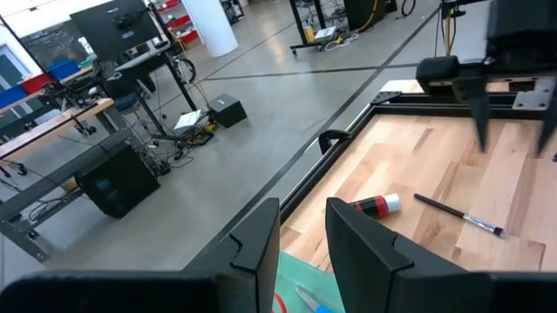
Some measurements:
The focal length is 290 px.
Query: need distance point (207,257) to point (418,50)
[feet] Roughly is fine. Tell me briefly.
Result: That's roughly 12 ft.
Query: How far is point (65,216) to point (155,16)? [feet] Roughly is fine. Tell me briefly.
Result: Roughly 7 ft.
Query: From where this photo was taken, how far away is point (65,216)? [feet] Roughly is fine. Tell me briefly.
Result: 10 ft, roughly.
Query: Estimate depth: point (155,16). [feet] Roughly is fine. Tell me briefly.
Result: Roughly 9 ft.
Query: Which is closer: point (418,50), point (249,15)? Tell me briefly.
Result: Point (418,50) is closer.
Query: depth from camera for point (21,141)
[feet] Roughly is fine. Tell me briefly.
Result: Close to 8 ft.
Query: What's the 3D distance point (21,141) to point (142,179)? [feet] Roughly is fine. Tell me briefly.
Result: About 3 ft, straight-line.
